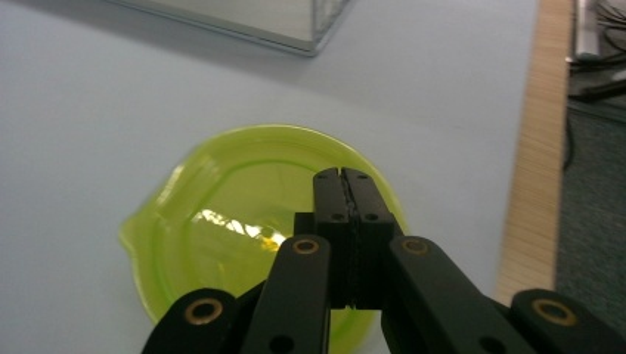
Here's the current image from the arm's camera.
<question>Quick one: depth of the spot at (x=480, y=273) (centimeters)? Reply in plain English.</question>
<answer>The spot at (x=480, y=273) sits about 18.3 centimetres away.</answer>
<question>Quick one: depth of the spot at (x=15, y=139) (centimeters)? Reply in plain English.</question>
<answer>The spot at (x=15, y=139) sits about 23.9 centimetres away.</answer>
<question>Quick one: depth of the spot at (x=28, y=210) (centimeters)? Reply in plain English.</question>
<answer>The spot at (x=28, y=210) sits about 20.7 centimetres away.</answer>
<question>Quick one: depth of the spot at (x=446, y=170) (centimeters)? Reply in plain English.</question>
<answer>The spot at (x=446, y=170) sits about 22.0 centimetres away.</answer>
